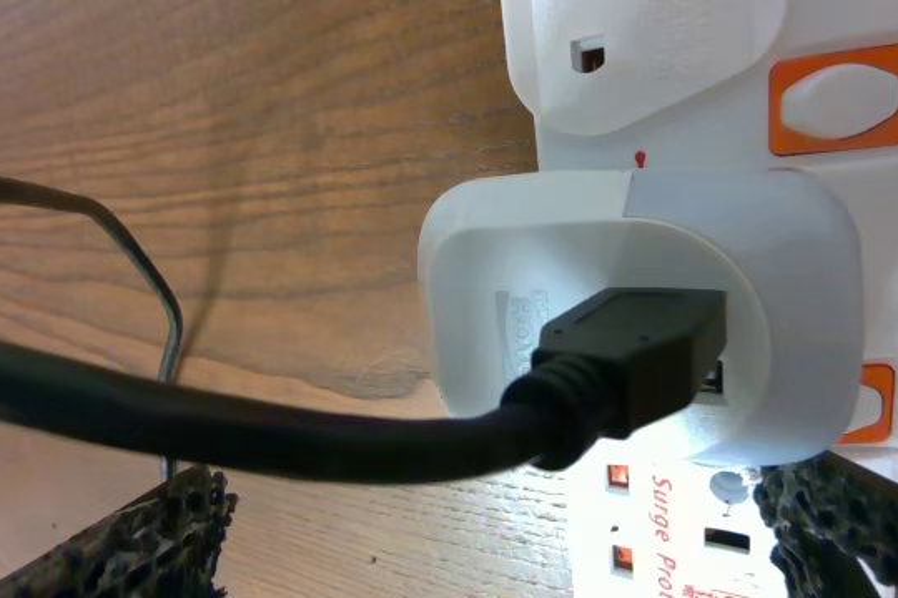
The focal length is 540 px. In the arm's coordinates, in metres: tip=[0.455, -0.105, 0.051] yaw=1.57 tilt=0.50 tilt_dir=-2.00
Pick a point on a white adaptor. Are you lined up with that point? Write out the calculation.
White adaptor: at (539, 238)
Where the gripper would land: (571, 378)
Offset right in the image: about 0.012 m, after correcting for the viewing angle (in raw pixels, the point is left of the landing spot)
Offset up in the image: about 0.045 m
Image right, in the arm's axes = (cos(yaw), sin(yaw)) = (cos(1.57), sin(1.57)) = (0.001, 1.000)
Image up, in the arm's axes = (-sin(yaw), cos(yaw)) = (-1.000, 0.001)
Move = offset right * image right + offset up * image up = 0.012 * (0.001, 1.000) + 0.045 * (-1.000, 0.001) = (-0.045, 0.012) m
Goal = tip + move = (0.455, -0.105) + (-0.045, 0.012) = (0.410, -0.093) m
Distance to move = sqrt((-0.045)^2 + 0.012^2) = 0.047 m
Lined up (within 0.02 m)? 0.047 >= 0.02, so no
